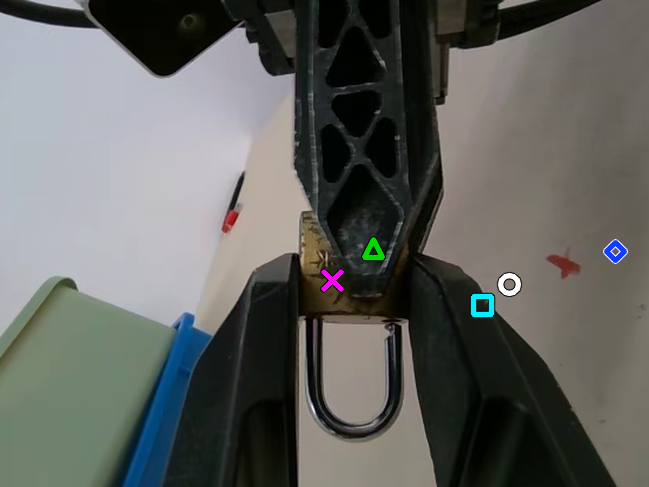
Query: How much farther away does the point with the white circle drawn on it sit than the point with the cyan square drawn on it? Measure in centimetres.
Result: About 11.6 centimeters
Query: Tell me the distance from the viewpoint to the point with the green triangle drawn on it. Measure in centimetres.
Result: About 8.7 centimeters
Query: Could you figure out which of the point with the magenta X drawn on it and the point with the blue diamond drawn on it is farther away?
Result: The point with the blue diamond drawn on it
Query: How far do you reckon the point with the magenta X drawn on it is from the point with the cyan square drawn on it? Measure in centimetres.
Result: About 2.7 centimeters
